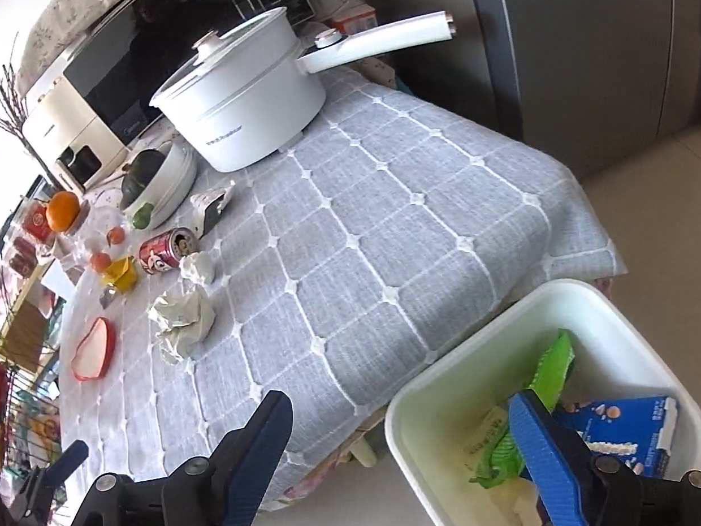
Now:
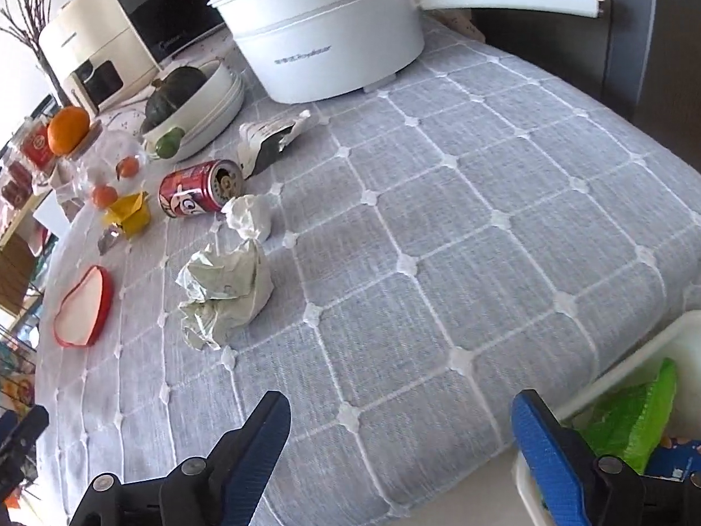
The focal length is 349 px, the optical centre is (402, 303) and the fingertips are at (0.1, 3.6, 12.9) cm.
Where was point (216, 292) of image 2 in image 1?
[174, 321]
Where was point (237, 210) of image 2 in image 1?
[186, 265]
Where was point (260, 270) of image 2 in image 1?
[203, 304]
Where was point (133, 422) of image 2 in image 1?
[134, 423]
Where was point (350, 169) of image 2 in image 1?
[264, 222]
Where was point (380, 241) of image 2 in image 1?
[277, 272]
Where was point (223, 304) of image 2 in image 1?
[181, 329]
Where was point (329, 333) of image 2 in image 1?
[246, 339]
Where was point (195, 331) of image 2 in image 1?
[168, 351]
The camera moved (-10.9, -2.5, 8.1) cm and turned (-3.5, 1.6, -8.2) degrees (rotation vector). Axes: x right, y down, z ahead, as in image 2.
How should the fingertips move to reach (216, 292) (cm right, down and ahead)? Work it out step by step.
Match in image 1: (174, 321)
Lens distortion: too large to triangulate
Depth: about 19.7 cm
Right of the camera: about -11.7 cm
Down from the camera: about -0.7 cm
Offset = (right, down, depth) - fingertips = (-11.7, -0.7, 19.7) - (0.1, 3.6, 12.9) = (-11.8, -4.3, 6.8) cm
If I closed now, would that point be between the fingertips? no
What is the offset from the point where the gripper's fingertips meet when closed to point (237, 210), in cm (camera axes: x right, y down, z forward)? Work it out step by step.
Match in image 1: (186, 265)
Lens distortion: too large to triangulate
Depth: about 23.3 cm
Right of the camera: about -12.3 cm
Down from the camera: about -6.9 cm
Offset = (right, down, depth) - fingertips = (-12.3, -6.9, 23.3) - (0.1, 3.6, 12.9) = (-12.4, -10.5, 10.4) cm
If I closed now, would that point be between the fingertips? no
